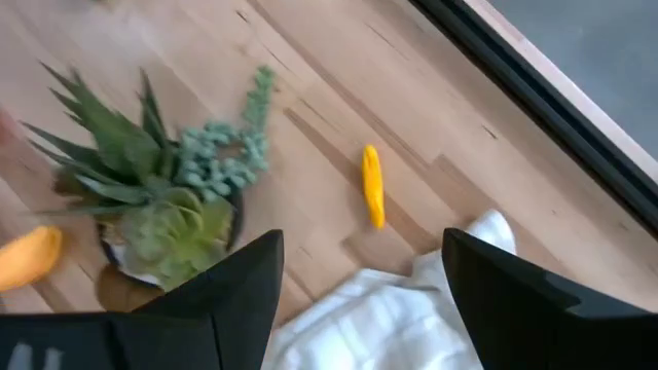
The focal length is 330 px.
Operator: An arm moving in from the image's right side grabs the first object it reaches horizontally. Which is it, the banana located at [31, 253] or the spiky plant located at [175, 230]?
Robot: the spiky plant
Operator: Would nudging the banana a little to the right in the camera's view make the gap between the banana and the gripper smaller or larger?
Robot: smaller
